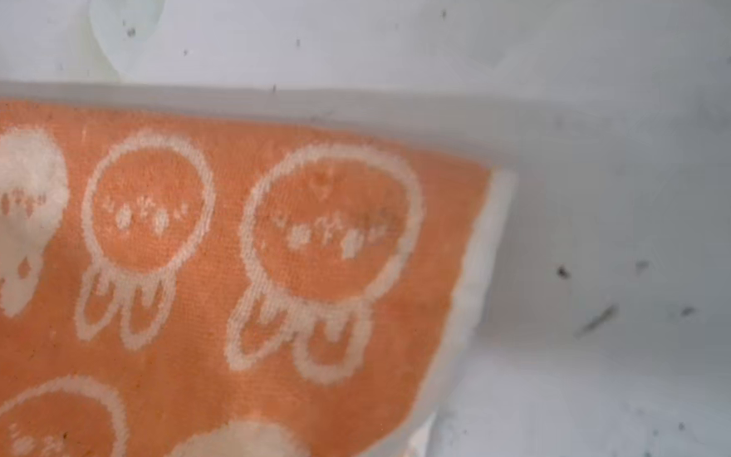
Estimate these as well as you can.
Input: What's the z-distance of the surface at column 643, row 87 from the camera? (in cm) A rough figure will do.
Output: Roughly 18 centimeters.
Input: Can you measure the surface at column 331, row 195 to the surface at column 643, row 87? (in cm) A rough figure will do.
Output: Roughly 8 centimeters.
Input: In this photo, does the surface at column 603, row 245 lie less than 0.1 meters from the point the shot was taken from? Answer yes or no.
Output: No.
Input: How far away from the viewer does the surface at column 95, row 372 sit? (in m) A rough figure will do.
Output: Roughly 0.15 meters.
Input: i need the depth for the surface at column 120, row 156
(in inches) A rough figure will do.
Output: Roughly 7 inches.
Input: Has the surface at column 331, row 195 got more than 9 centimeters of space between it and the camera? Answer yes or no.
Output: Yes.
